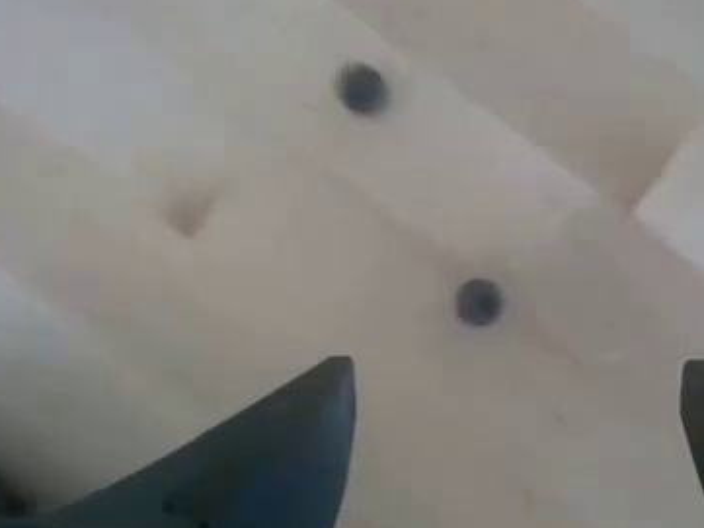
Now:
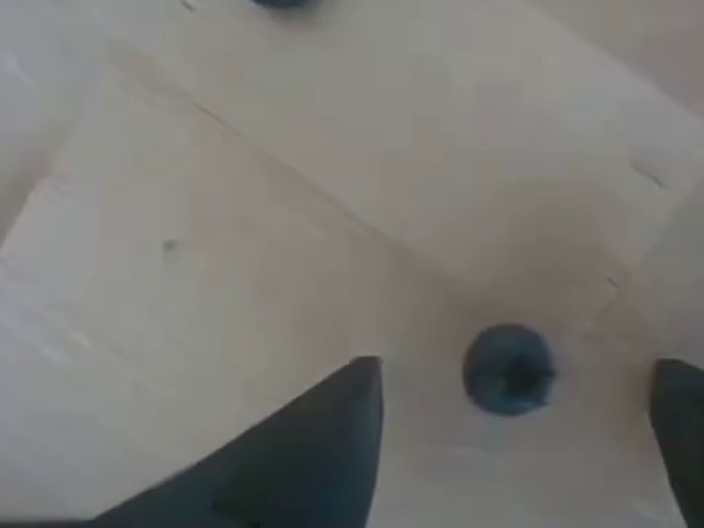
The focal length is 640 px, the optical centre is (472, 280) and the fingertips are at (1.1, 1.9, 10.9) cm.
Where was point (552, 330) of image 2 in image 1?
[503, 281]
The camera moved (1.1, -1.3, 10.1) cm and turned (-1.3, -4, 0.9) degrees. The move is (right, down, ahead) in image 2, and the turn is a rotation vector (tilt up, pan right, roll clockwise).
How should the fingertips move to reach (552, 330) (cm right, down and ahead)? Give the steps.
In image 1: (503, 281)
Lens distortion: small
Corrected for the turn = (503, 281) rotated by (1.3, 4, -0.9) degrees = (548, 266)
Shift in y = 266 - 330 = -64 px
Pixels from centre = 266 - 280 = -14 px
Depth = (focal length * move down - pixels from centre * move ahead) / shift = (640 * (-1.3) - (-14) * 10.1) / (-64) = (-832 - (-141.4)) / (-64) = -690.6 / (-64) = 10.8 cm
Right of the camera = (x - centre x) * depth / focal length = (552 - 472) * 10.8 / 640 = 1.4 cm
Down from the camera = (y - centre y) * depth / focal length = (330 - 280) * 10.8 / 640 = 0.8 cm
Offset = (right, down, depth) - fingertips = (1.4, 0.8, 10.8) - (1.1, 1.9, 10.9) = (0.3, -1.1, -0.1) cm
If I closed now, would that point be between the fingertips? yes
